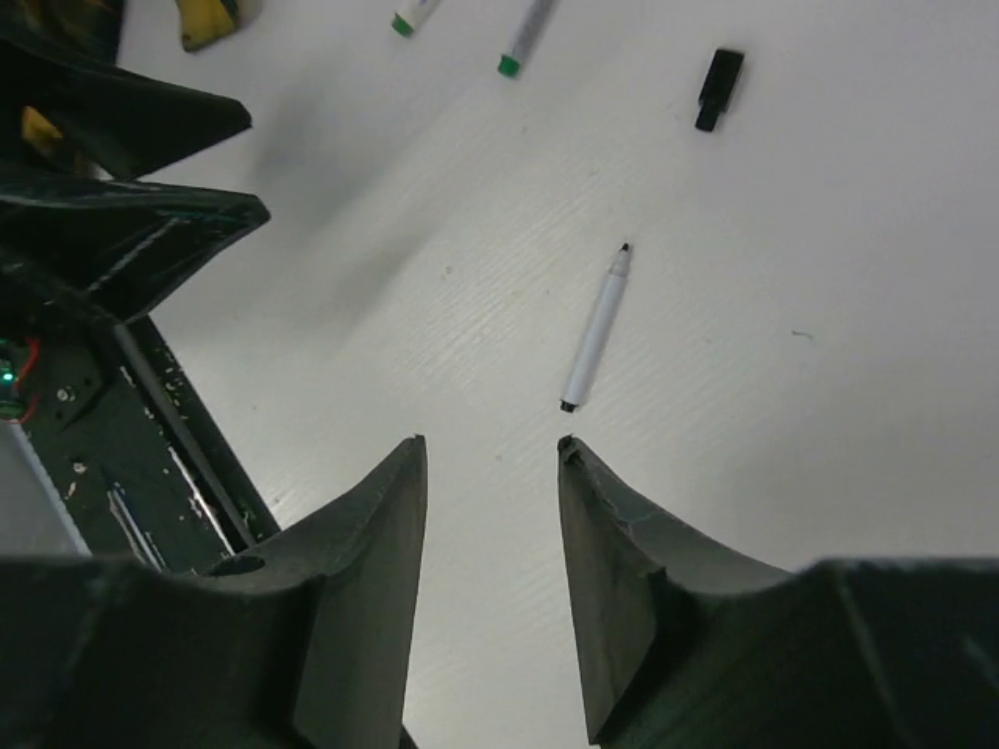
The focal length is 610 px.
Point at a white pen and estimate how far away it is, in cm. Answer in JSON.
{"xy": [598, 331], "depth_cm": 30.2}
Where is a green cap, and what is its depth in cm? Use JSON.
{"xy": [508, 66], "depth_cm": 30.3}
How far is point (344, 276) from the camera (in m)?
0.354
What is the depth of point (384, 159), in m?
0.339
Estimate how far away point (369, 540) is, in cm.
8.5
